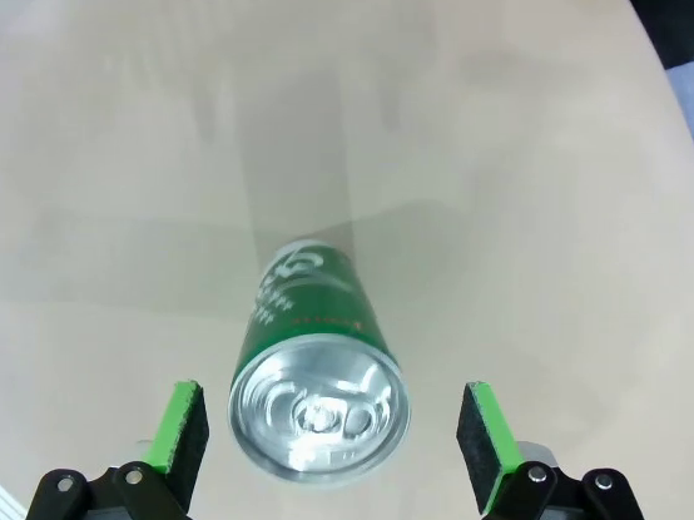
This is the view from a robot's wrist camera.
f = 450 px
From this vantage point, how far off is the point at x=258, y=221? 23.8 centimetres
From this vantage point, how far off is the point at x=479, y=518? 30.9 centimetres
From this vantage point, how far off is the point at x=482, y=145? 23.9 centimetres
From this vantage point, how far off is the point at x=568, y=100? 23.6 centimetres
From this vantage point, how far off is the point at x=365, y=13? 21.6 centimetres
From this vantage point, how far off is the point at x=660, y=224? 26.2 centimetres
